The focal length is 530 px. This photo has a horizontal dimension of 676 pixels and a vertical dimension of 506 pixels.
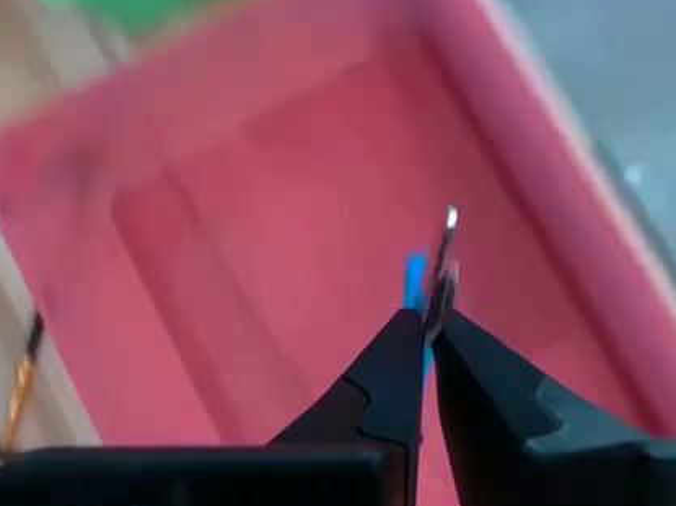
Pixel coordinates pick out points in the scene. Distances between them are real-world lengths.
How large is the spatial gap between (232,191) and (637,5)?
85.2cm

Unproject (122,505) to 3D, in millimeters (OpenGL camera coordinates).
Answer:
(-14, -16, -36)

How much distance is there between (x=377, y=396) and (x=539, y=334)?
188mm

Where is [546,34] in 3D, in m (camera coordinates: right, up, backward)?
(0.331, 0.347, -0.810)

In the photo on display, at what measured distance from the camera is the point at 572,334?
0.764 ft

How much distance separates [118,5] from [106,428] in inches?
7.32

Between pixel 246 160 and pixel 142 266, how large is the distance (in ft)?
0.22

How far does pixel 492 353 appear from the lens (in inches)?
3.18

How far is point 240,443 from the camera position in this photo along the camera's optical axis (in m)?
0.24

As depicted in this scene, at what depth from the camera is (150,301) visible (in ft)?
0.82

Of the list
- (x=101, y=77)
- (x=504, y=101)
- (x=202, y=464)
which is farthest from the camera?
(x=504, y=101)

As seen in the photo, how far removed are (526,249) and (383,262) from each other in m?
0.07

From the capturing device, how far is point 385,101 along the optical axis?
0.25 m

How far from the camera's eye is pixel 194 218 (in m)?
0.25

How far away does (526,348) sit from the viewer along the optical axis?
0.769 feet

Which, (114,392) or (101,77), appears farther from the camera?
(114,392)

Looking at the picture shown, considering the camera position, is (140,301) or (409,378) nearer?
(409,378)

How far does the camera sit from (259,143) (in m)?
0.26

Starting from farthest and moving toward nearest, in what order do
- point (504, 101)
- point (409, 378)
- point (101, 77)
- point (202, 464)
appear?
point (504, 101)
point (101, 77)
point (409, 378)
point (202, 464)

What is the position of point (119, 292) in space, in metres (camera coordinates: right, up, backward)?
(-0.099, -0.018, -0.253)

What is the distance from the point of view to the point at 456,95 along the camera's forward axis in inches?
9.77

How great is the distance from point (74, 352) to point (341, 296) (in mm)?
123
